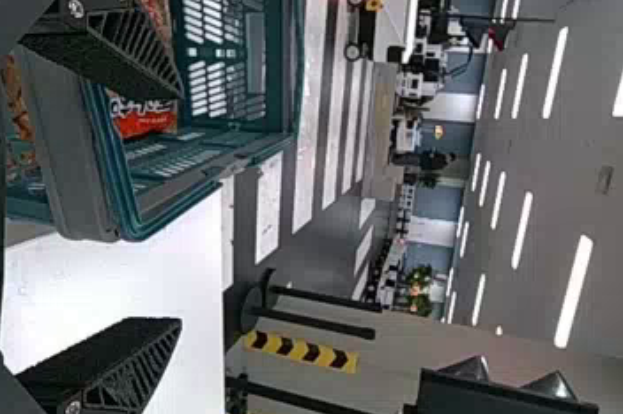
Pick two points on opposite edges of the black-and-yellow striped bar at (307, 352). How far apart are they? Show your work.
True size ≈ 76.8 cm
Edge pixels: (247, 338), (355, 364)
Size in the image = √((355 - 247)² + (364 - 338)²) = 111 px
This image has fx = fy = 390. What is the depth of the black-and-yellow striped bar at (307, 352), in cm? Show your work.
Distance = focal length × true size / size in the image = 390 × 76.8 / 111 = 269.8 cm
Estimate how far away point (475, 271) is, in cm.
937.9
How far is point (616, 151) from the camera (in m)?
3.426
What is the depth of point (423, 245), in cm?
1339.7
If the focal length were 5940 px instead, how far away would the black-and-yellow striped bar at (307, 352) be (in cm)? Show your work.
Distance = focal length × true size / size in the image = 5940 × 76.8 / 111 = 4109.8 cm
